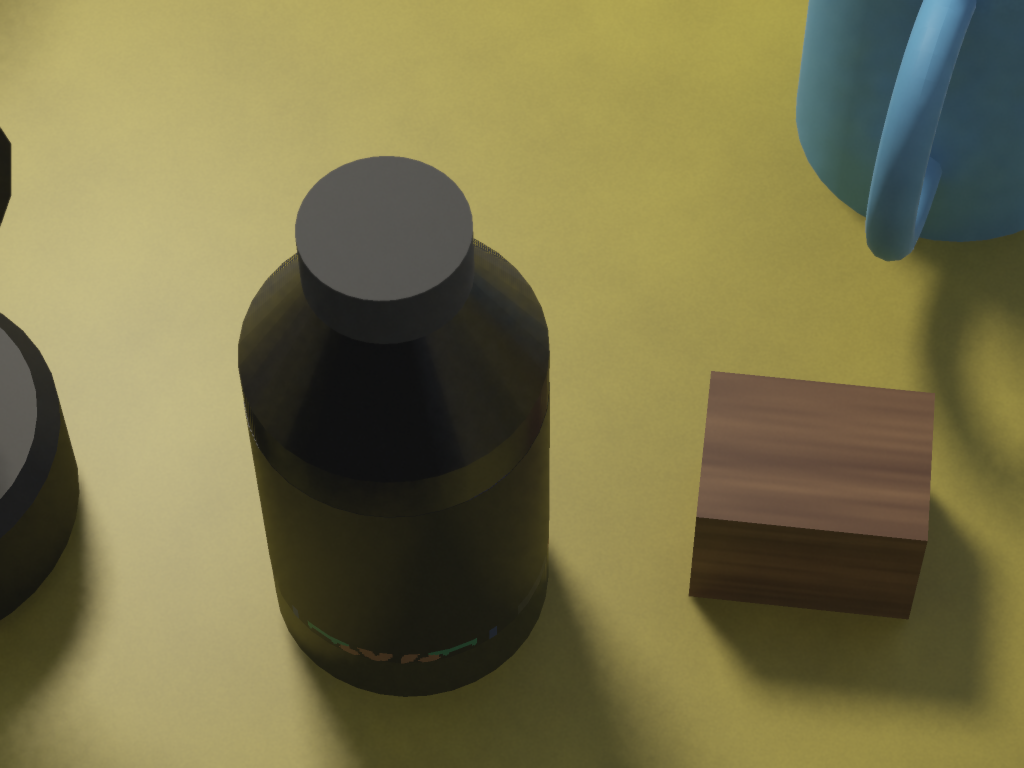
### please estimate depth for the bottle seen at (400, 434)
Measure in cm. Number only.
47.7

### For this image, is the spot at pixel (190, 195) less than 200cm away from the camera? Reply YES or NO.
YES

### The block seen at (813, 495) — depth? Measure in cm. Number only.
53.8

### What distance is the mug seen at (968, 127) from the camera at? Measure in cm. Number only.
57.6

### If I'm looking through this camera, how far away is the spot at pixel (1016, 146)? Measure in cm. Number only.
58.3

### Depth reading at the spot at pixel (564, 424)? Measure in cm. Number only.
58.6

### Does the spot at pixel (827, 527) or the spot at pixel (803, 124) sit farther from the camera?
spot at pixel (803, 124)

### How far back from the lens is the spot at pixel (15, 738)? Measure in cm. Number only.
54.7

